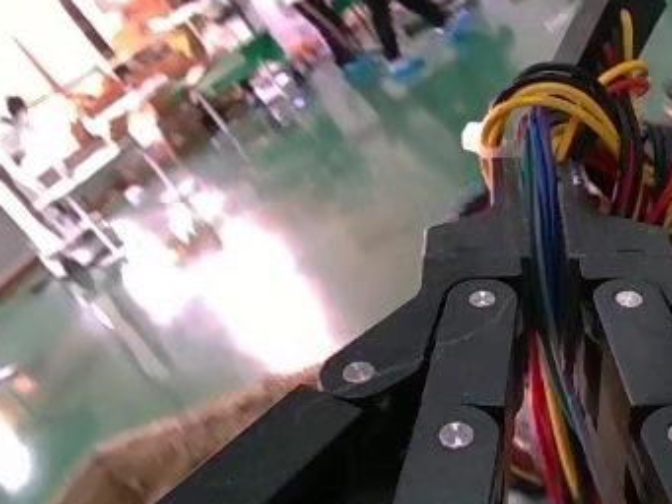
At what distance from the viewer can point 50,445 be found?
4123 mm

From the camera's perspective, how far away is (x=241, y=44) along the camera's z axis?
792.0 cm

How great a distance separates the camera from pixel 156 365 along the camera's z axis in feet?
13.69

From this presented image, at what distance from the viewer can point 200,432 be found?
0.60 metres

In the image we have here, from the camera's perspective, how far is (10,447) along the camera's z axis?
4.41m

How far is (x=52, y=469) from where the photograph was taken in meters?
3.88

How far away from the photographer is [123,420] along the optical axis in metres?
3.88

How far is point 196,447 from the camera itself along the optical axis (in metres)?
0.61
